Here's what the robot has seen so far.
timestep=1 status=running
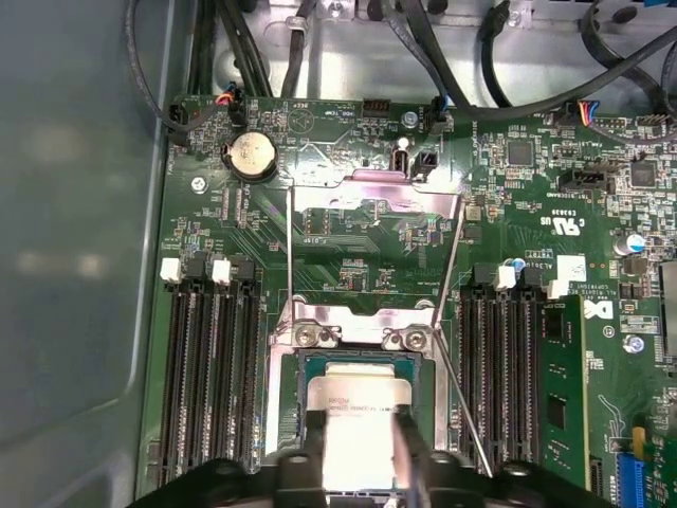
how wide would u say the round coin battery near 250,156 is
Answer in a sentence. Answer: The round coin battery near 250,156 measures 2.3 cm across.
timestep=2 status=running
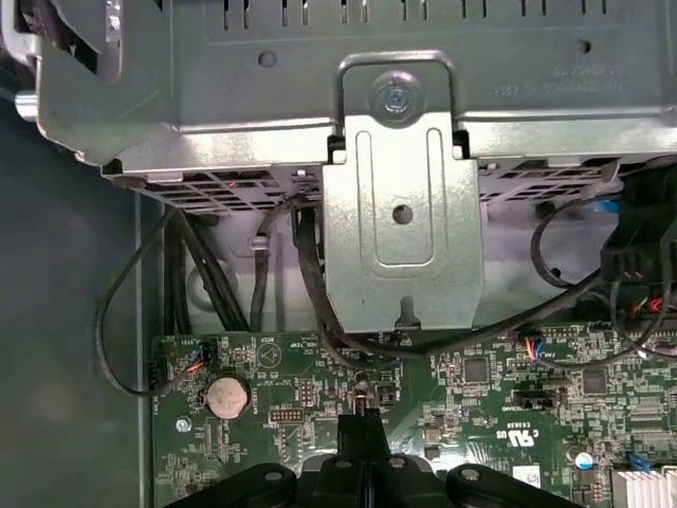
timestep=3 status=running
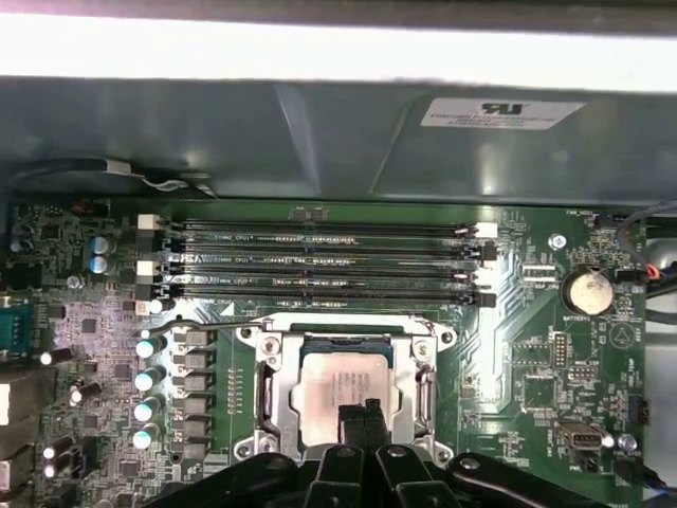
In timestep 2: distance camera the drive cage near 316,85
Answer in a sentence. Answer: Relative to the camera, the drive cage near 316,85 sits at a depth of 13.2 cm.
